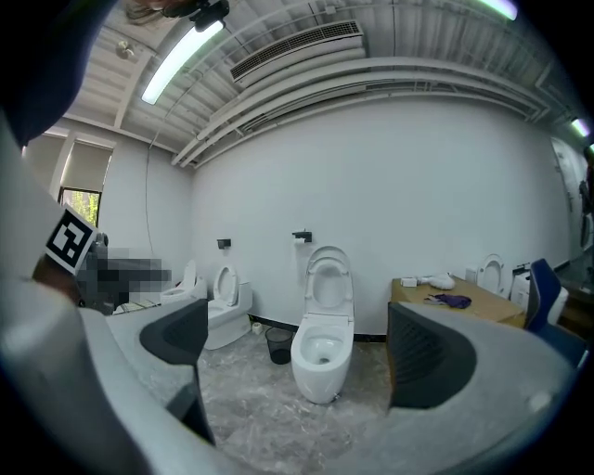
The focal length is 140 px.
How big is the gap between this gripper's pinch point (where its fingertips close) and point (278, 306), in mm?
1568

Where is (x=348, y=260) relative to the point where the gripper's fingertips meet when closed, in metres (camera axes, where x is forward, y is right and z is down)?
(0.911, 0.411, 0.130)

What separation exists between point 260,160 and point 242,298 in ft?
5.327

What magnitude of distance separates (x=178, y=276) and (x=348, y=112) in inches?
132.81

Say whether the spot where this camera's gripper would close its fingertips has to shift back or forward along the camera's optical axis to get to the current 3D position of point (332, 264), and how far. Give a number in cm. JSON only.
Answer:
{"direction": "forward", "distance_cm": 88.9}

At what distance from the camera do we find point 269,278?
152.5 centimetres

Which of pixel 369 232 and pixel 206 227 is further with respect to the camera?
pixel 206 227

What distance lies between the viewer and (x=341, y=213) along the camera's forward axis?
1.238 meters

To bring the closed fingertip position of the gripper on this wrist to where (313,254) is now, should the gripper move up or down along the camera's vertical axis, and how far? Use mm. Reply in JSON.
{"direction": "down", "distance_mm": 97}

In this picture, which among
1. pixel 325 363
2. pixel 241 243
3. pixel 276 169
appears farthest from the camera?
pixel 241 243

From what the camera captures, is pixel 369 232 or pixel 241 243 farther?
pixel 241 243

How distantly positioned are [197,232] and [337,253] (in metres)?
2.272

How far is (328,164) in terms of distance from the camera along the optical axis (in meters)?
1.286

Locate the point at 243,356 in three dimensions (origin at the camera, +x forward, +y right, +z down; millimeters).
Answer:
(998, -465, 1093)

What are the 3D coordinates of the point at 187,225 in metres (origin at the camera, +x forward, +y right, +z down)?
(2.175, -1.950, -0.184)

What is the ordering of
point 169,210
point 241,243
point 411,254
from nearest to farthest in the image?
point 411,254 → point 241,243 → point 169,210

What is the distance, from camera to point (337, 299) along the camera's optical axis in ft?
3.261

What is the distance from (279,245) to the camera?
4.853 feet

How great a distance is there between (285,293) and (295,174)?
1.275 meters

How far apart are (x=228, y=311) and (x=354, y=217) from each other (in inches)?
56.76

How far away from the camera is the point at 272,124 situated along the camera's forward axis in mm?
1439

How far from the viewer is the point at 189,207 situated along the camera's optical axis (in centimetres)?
223.2

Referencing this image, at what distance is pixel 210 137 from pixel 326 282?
91.47 inches

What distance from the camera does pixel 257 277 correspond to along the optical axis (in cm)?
159.4

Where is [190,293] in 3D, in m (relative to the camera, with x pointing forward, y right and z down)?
(1.470, -1.321, 0.730)

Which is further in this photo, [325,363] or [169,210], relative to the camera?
[169,210]

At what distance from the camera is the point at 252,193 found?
64.51 inches
